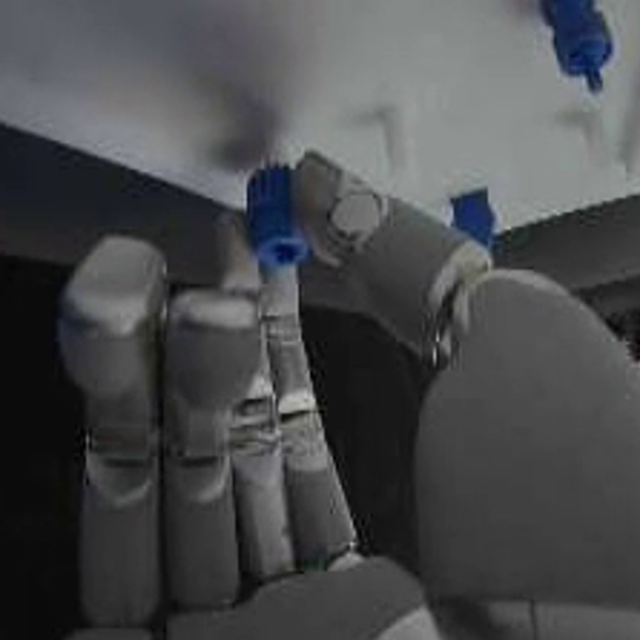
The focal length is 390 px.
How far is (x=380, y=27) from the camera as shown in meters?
0.08

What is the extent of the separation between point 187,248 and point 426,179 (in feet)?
0.44

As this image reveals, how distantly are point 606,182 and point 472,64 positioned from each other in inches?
5.01

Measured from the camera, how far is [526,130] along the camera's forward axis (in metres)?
0.12

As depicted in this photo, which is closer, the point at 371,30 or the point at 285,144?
the point at 371,30

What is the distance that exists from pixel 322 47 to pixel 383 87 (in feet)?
0.07

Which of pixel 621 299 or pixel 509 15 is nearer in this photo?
pixel 509 15

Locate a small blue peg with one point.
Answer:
(276, 213)

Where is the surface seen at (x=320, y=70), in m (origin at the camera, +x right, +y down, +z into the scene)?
(-0.001, -0.052, 0.094)

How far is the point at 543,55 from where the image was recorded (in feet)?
0.29

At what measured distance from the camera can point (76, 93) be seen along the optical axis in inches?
3.32

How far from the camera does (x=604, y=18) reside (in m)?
0.06

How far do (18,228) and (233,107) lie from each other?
12.7 cm

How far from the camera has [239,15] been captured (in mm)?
75

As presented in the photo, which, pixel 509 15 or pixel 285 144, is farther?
pixel 285 144

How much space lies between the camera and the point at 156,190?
151 mm

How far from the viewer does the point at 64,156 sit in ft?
0.39

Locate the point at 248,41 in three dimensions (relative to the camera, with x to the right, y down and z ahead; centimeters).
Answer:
(-1.8, -5.2, 8.2)
